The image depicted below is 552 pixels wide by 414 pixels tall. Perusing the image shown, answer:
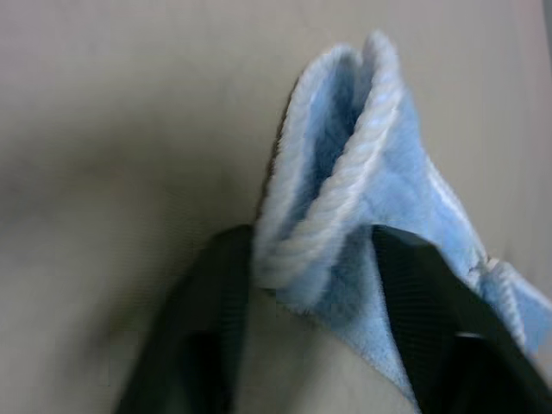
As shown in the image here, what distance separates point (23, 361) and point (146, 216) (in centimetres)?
3.5

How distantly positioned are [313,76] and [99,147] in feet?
0.21

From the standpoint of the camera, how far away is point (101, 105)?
0.236 feet

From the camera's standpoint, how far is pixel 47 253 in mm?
65

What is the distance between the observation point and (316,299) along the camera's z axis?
0.315 feet

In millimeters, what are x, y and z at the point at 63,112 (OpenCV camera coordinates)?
(-43, -19, 67)

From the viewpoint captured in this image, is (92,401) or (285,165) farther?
(285,165)

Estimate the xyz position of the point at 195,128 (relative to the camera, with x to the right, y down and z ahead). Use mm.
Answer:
(-20, -20, 86)

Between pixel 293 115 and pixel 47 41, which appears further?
pixel 293 115

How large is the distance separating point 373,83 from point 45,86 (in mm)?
81

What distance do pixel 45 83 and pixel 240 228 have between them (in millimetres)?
51

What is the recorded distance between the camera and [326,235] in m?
0.08

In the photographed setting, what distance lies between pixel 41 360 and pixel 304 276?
57mm

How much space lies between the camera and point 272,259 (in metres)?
0.08

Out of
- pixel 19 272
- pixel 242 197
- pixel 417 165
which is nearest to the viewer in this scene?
pixel 19 272

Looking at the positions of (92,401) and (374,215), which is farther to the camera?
(374,215)

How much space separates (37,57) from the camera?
0.212 feet

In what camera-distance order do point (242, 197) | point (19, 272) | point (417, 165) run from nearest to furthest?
point (19, 272), point (242, 197), point (417, 165)

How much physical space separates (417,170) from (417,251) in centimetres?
6.0

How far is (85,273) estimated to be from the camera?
69 mm

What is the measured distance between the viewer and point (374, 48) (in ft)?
0.34

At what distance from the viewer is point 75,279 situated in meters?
0.07

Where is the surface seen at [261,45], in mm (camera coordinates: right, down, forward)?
(-4, -49, 101)
